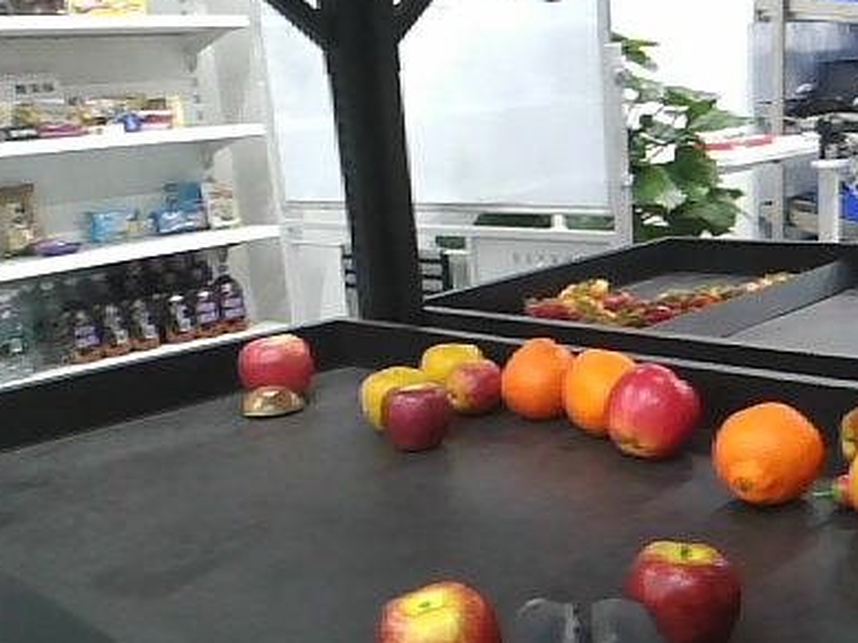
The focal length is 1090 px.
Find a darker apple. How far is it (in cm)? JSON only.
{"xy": [416, 409], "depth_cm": 118.5}
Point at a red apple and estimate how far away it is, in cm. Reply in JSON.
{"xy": [653, 405], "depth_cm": 109.3}
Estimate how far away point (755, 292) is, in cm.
171.6
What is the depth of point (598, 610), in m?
0.112
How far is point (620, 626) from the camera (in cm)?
10.9
